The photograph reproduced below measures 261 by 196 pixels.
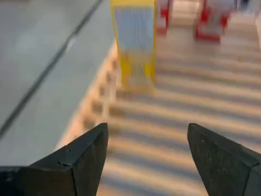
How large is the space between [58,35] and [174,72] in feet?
7.031

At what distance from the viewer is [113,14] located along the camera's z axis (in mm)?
165

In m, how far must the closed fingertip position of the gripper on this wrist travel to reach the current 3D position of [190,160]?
0.100

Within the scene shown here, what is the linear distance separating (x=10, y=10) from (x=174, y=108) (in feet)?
10.393

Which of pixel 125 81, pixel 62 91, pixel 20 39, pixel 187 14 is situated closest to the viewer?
pixel 125 81

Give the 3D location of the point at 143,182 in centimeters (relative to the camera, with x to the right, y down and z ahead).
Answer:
(1.3, 8.5, 17.5)

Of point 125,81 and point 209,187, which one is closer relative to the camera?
point 209,187

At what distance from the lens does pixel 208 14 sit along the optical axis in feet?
0.843

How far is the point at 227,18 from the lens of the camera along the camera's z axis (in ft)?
0.837

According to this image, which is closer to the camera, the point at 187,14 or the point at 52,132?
the point at 187,14

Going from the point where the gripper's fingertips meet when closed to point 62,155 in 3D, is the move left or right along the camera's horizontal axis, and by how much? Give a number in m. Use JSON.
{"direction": "left", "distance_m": 0.037}

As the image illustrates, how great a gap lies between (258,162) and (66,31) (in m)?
2.336

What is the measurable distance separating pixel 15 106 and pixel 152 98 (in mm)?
1659

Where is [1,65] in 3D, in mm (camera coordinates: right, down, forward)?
(-1365, -348, 1863)

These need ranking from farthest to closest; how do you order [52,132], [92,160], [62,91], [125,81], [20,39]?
[20,39], [62,91], [52,132], [125,81], [92,160]

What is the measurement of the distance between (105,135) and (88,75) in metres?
1.620

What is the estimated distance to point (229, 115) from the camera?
210 millimetres

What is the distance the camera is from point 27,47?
198.6cm

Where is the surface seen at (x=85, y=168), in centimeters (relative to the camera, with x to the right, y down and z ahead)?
(-1.8, 2.8, 6.9)

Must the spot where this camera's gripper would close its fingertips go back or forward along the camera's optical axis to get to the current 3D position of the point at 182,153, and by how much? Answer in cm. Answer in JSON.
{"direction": "forward", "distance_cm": 7.8}

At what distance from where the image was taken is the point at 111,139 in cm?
20.4

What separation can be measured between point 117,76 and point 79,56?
1.683m

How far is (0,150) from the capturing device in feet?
4.323

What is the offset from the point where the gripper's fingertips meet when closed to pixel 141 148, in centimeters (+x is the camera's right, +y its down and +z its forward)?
(0.0, 3.6, 8.5)

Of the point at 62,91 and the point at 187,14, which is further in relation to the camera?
the point at 62,91

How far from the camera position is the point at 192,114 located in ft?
0.701

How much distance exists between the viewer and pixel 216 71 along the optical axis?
25.1cm
